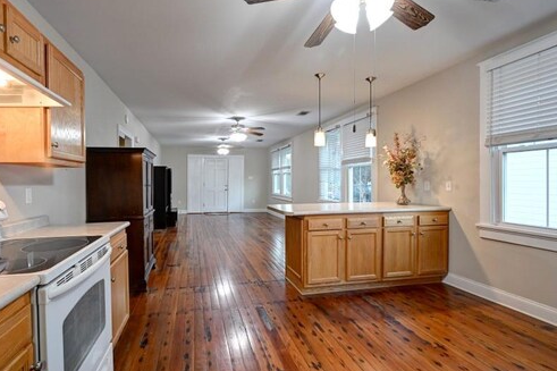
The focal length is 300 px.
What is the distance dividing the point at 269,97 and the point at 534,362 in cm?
380

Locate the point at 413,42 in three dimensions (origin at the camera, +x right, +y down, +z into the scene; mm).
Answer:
(1201, -1297, 2887)

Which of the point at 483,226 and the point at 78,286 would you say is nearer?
the point at 78,286

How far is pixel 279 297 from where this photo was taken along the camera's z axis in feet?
10.3

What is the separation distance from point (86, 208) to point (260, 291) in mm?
2041

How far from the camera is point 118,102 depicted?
13.8 ft

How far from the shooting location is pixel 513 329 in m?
2.64

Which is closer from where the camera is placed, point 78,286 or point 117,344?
point 78,286

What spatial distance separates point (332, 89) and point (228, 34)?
6.67ft

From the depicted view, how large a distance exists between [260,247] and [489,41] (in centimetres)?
403

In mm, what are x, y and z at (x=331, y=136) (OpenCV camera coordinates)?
(1019, -974, 6181)

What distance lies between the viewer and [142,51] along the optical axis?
108 inches

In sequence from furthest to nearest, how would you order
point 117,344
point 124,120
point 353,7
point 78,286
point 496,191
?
point 124,120 → point 496,191 → point 117,344 → point 353,7 → point 78,286

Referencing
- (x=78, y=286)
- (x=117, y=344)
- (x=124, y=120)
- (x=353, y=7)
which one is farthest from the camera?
(x=124, y=120)

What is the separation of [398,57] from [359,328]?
8.55 feet

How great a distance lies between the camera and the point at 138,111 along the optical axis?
505 centimetres

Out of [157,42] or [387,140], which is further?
[387,140]

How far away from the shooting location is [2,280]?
36.5 inches

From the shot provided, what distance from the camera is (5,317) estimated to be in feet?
2.77

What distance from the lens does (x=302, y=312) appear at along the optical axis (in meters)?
2.82

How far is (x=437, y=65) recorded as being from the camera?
138 inches

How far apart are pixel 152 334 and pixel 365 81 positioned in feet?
11.8

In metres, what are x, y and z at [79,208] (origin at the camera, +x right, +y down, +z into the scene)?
(-1.98, 0.23, 2.83)
